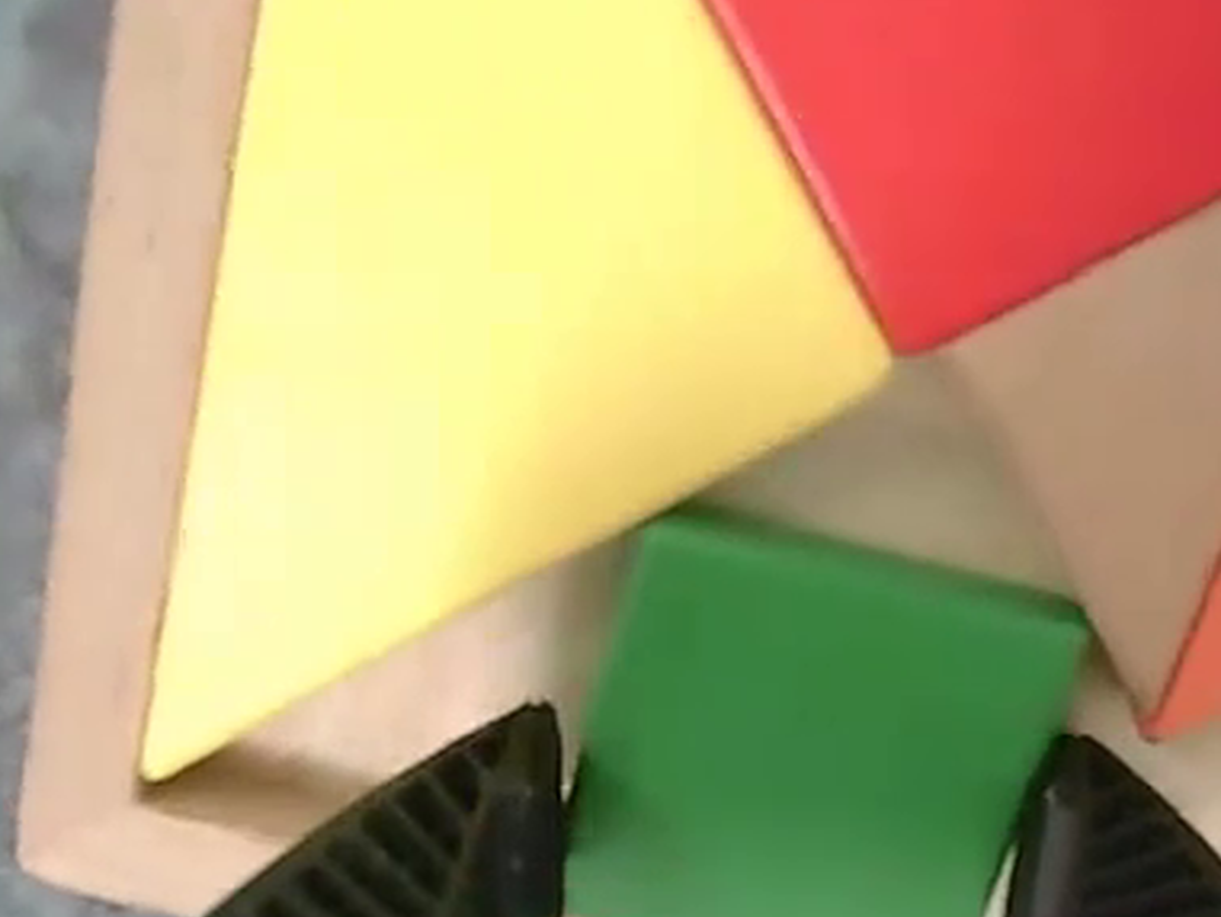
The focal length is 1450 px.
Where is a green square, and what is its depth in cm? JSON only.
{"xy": [825, 719], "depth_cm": 11.4}
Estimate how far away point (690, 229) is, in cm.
10.2
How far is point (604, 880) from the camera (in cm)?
12.1
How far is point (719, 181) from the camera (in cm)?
10.1
